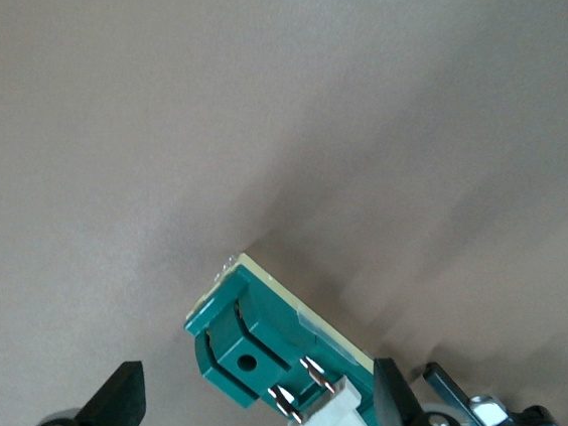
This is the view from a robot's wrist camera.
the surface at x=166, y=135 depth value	19.6 cm
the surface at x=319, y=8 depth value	18.0 cm
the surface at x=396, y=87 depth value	18.6 cm
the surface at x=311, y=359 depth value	18.4 cm
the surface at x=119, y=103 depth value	19.3 cm
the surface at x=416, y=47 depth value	18.1 cm
